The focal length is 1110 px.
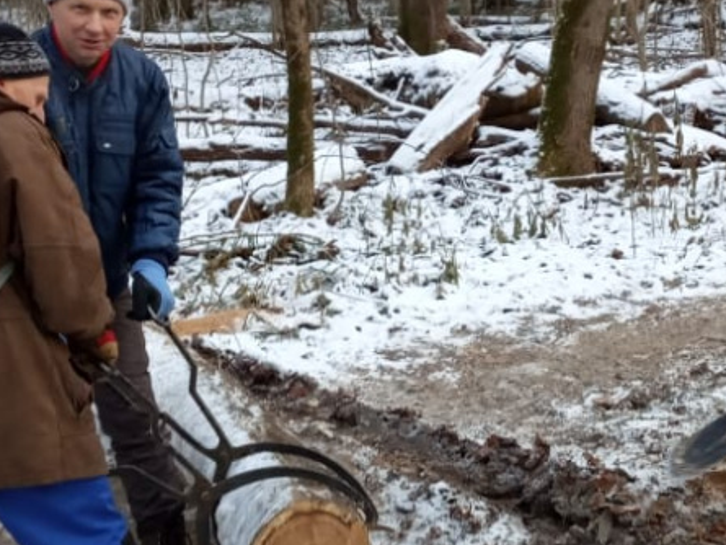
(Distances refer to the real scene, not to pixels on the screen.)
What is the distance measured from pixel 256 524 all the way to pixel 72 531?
613 mm

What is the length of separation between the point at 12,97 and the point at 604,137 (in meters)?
7.89

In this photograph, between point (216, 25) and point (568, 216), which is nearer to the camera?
point (568, 216)

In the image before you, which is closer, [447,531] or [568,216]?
[447,531]

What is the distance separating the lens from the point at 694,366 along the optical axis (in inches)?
215

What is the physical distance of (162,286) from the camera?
328 cm

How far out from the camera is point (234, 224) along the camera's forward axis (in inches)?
329

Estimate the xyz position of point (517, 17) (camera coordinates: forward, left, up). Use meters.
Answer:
(22.57, -3.23, 5.32)

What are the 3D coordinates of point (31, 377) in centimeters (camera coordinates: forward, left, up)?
(262, 74, -23)

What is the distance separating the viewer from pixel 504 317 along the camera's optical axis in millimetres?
6476

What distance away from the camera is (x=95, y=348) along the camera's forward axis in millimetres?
2774

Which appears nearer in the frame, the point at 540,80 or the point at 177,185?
the point at 177,185

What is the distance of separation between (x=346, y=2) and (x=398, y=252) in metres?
19.7

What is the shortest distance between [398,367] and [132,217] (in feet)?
8.44

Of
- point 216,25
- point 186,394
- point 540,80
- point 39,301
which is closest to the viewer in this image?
point 39,301

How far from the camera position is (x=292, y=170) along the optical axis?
27.1ft

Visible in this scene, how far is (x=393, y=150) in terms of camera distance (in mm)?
10213

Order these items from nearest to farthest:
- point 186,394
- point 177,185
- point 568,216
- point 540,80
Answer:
point 177,185 → point 186,394 → point 568,216 → point 540,80

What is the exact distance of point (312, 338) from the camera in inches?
246

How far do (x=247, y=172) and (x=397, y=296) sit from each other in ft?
11.7

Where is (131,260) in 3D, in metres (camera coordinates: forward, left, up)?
(3.51, 0.70, 0.05)

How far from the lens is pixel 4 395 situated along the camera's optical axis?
2597mm

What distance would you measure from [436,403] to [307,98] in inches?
133
